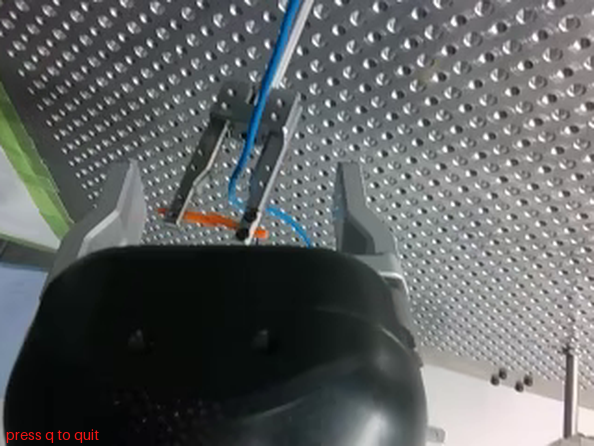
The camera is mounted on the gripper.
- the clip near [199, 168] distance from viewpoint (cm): 19.5
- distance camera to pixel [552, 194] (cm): 38.3
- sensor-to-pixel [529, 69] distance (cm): 30.1
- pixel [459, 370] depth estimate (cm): 72.0
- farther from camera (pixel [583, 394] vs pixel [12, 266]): pixel [12, 266]
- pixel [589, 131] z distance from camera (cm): 32.6
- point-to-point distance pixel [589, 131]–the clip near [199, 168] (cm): 24.1
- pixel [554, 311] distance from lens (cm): 52.0
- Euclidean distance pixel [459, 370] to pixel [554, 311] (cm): 22.8
